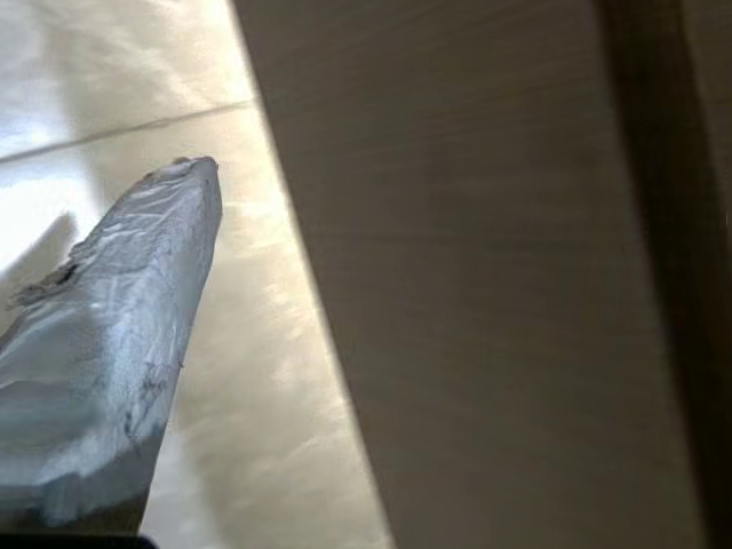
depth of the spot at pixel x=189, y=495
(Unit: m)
0.64
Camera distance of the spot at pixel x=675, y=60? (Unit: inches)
7
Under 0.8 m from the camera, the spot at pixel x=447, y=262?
yes
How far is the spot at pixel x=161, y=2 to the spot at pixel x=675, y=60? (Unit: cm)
51
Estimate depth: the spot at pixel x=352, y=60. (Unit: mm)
330
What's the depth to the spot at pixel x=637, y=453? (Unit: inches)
10
